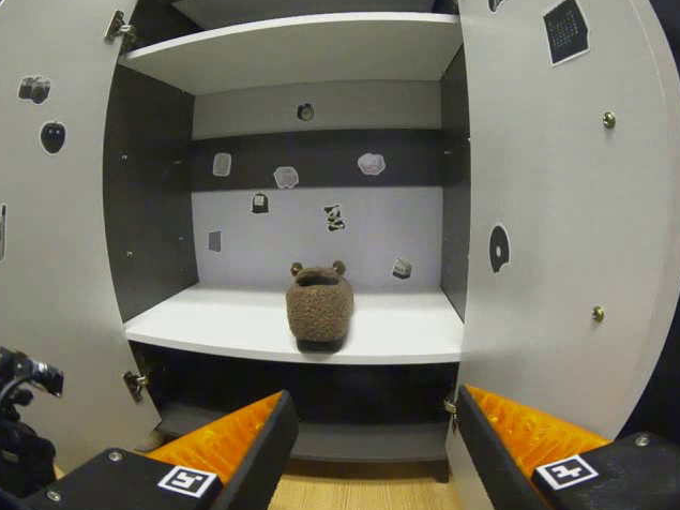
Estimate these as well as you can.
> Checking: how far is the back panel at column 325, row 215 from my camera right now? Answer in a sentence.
The picture puts the back panel at column 325, row 215 at a depth of 65.3 cm.
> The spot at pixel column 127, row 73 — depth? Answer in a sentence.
The spot at pixel column 127, row 73 sits 39.1 cm from the camera.
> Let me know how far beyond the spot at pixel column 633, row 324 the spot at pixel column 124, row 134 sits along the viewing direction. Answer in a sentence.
Seen from the camera, the spot at pixel column 124, row 134 lies further off than the spot at pixel column 633, row 324 by about 32.7 cm.
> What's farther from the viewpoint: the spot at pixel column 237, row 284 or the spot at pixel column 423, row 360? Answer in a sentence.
Between the spot at pixel column 237, row 284 and the spot at pixel column 423, row 360, the object deeper in the scene is the spot at pixel column 237, row 284.
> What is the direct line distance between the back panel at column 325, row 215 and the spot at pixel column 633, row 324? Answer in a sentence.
The back panel at column 325, row 215 and the spot at pixel column 633, row 324 sit about 58.4 cm from each other.
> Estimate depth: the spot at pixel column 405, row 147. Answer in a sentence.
The z-distance from the camera to the spot at pixel column 405, row 147 is 60.6 cm.
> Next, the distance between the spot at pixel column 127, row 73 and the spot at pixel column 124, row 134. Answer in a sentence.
The spot at pixel column 127, row 73 and the spot at pixel column 124, row 134 are 11.6 cm apart.
